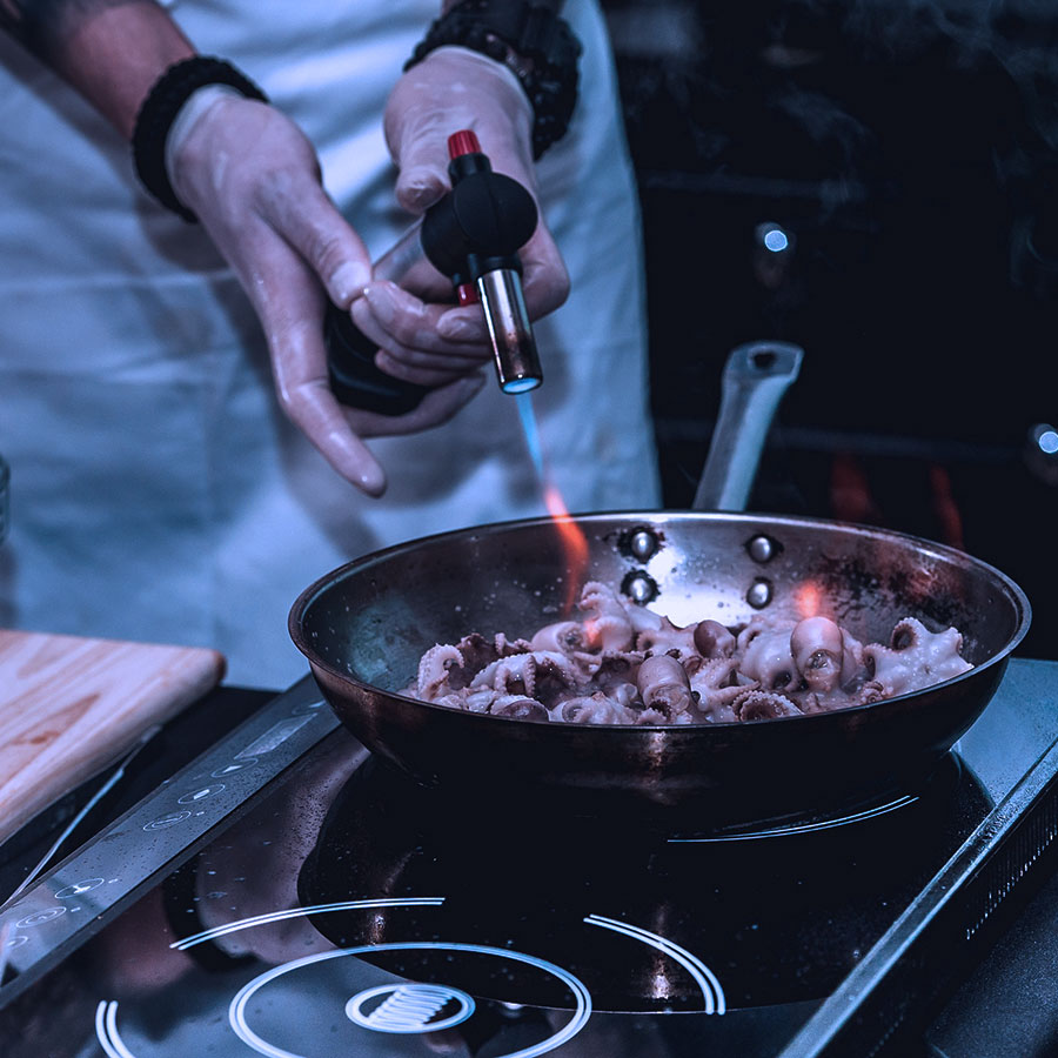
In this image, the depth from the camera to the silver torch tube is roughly 75 cm.
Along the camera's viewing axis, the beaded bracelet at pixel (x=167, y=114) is 99 cm out.
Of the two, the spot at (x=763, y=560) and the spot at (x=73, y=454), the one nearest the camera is the spot at (x=763, y=560).
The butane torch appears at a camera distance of 76 cm.
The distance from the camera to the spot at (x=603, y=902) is 63 cm.
